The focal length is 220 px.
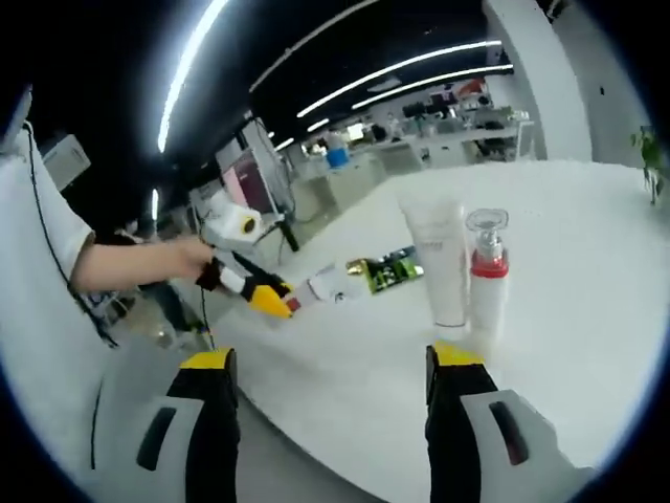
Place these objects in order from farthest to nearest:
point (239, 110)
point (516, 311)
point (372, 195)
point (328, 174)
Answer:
point (328, 174) > point (372, 195) > point (239, 110) > point (516, 311)

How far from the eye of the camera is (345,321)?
37.0cm

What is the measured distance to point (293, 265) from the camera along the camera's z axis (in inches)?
26.44

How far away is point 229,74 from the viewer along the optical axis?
1.306 ft

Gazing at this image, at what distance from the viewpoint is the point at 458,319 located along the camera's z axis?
22.0 centimetres

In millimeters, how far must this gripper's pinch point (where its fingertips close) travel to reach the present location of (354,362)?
188

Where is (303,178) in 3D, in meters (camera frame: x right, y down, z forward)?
(-0.478, -1.270, 3.631)

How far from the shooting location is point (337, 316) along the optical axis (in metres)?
0.39

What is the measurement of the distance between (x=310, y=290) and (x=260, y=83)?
3.98m

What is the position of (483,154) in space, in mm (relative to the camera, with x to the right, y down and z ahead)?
(2151, -1392, 2371)

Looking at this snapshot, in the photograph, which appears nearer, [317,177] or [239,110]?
[239,110]

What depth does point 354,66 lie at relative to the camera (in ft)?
10.73

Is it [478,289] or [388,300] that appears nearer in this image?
[478,289]

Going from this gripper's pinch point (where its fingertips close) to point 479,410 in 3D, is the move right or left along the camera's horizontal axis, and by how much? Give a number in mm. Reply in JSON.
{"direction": "right", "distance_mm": 38}

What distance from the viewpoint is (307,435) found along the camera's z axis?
203 millimetres

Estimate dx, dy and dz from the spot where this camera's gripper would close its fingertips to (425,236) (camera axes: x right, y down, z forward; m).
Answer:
(0.078, -0.071, 0.070)

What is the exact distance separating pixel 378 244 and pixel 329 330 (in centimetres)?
28.0

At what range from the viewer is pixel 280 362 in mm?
340

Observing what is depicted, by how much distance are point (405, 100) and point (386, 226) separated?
5.66m

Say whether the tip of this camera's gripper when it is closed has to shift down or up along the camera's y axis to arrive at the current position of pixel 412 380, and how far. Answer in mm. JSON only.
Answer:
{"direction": "down", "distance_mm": 98}

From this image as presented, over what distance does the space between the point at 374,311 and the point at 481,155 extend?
127.87 inches

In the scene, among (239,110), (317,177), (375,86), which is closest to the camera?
(239,110)

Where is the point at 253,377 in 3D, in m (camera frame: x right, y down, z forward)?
(-0.133, 0.215, 0.323)

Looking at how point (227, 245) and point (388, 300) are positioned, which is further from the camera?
point (388, 300)

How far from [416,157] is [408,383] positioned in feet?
6.39

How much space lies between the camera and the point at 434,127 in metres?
3.40

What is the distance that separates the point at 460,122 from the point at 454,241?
4.34 m
